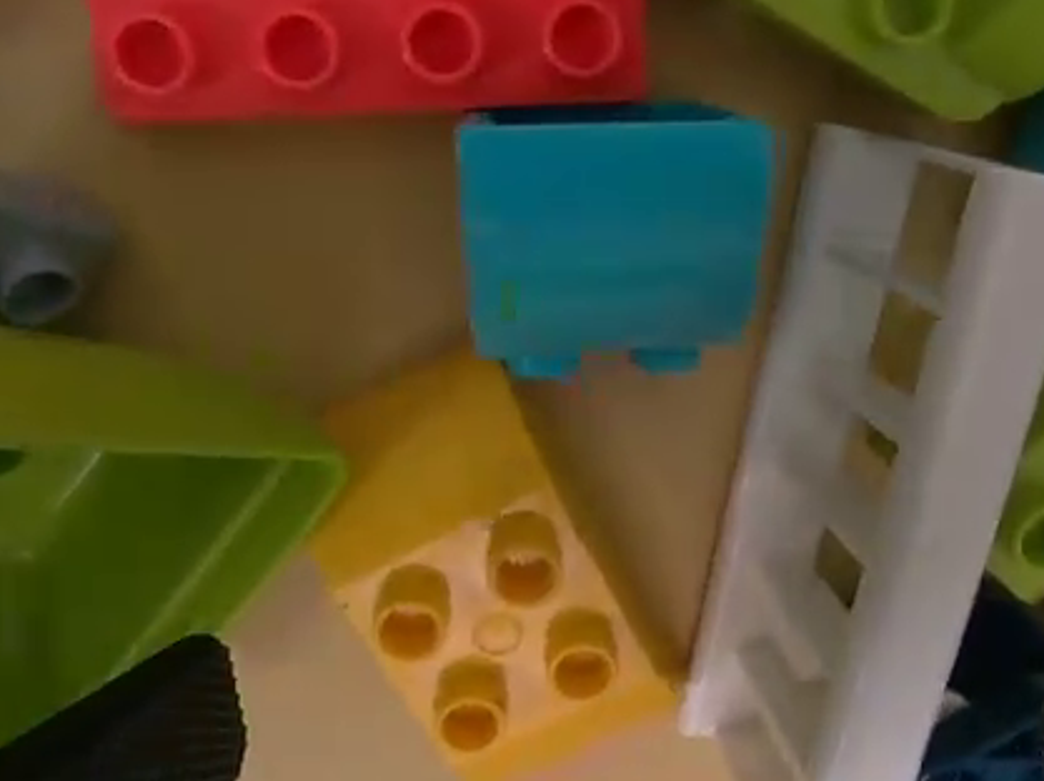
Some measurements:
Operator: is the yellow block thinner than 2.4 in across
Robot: yes
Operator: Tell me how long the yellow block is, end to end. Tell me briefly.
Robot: 2.3 in or so.
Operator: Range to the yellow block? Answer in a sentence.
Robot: It's roughly 5.1 in from the lens.
